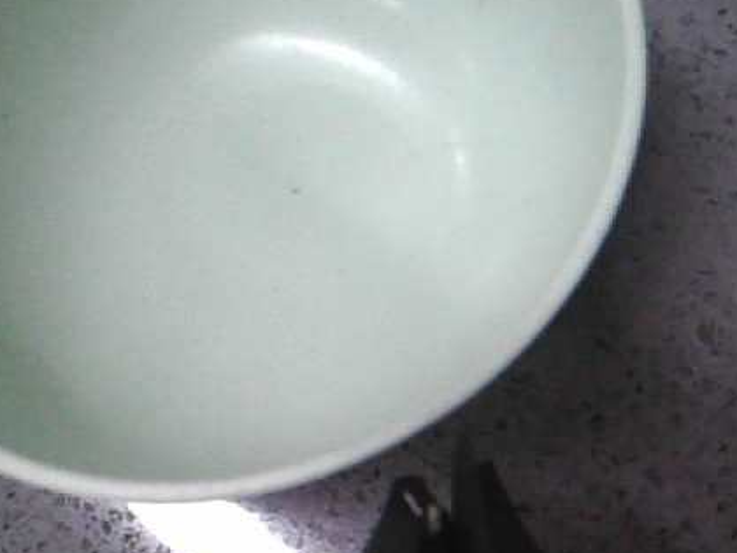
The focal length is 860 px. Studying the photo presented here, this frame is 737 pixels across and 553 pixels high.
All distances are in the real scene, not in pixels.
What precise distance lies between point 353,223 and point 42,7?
0.238 feet

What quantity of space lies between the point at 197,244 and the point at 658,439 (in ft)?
0.33

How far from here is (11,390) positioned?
0.14 meters

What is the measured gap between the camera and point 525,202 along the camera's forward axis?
0.514ft

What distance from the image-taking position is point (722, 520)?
0.513ft

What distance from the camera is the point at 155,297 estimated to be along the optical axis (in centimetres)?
17.9

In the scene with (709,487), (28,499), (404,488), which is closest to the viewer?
(404,488)

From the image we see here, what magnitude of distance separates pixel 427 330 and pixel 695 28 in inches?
3.64

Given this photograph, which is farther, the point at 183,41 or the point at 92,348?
the point at 183,41

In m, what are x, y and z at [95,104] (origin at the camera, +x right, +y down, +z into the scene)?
(-0.056, -0.036, 0.186)

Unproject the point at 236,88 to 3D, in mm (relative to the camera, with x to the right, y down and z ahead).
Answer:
(-29, -41, 194)

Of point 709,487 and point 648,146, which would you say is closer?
point 709,487

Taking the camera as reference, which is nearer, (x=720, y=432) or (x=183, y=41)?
(x=720, y=432)

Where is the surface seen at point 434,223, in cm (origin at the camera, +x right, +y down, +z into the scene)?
(1.3, -1.1, 17.6)

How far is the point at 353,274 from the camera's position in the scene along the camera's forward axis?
0.585 ft

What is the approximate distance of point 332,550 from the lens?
166 mm

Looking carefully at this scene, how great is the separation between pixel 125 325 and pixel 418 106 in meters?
0.07

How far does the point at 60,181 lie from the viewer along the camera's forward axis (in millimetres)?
181

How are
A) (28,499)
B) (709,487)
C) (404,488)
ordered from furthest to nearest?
1. (28,499)
2. (709,487)
3. (404,488)

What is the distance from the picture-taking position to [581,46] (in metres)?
0.14

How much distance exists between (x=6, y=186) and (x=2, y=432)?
0.208ft

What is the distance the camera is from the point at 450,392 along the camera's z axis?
11.2 cm

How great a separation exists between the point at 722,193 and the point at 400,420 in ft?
0.33
